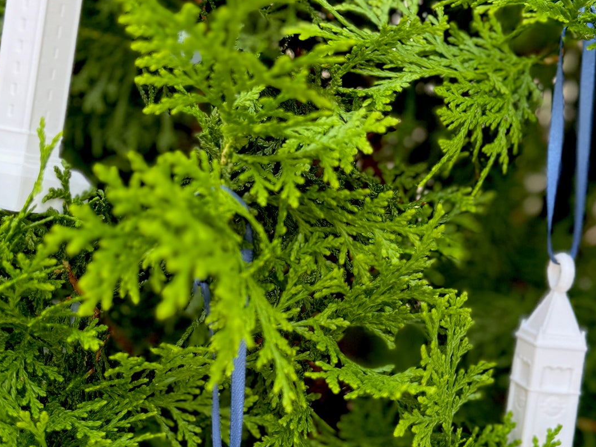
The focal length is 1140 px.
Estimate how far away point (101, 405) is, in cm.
26.6
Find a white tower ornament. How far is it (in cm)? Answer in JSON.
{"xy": [39, 23], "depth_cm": 26.4}
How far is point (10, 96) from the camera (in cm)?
26.7
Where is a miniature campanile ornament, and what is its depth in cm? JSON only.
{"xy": [538, 409], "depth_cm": 28.2}
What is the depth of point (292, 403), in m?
0.26
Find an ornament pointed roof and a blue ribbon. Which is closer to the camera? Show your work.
Ornament pointed roof: pixel (555, 311), depth ≈ 28.1 cm
Blue ribbon: pixel (237, 364), depth ≈ 24.8 cm
Comparison: 24.8 < 28.1
Closer to the camera: blue ribbon
